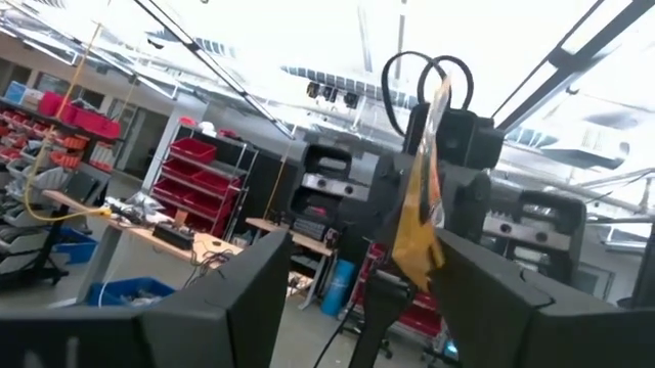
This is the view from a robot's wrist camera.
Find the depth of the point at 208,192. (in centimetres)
The depth of the point at 208,192 is 477.6 cm.
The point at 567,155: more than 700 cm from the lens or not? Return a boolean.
false
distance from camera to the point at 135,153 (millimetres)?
From the lens, the point at 135,153 is about 4886 mm away.
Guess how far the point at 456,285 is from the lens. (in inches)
Seen from the camera, the point at 456,285 lies at a depth of 3.3 in.
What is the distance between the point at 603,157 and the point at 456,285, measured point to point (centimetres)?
Going straight from the point at 603,157 to the point at 456,285 covers 425.5 cm.
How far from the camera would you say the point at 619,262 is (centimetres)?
The range from the camera to the point at 619,262 is 416.4 cm.
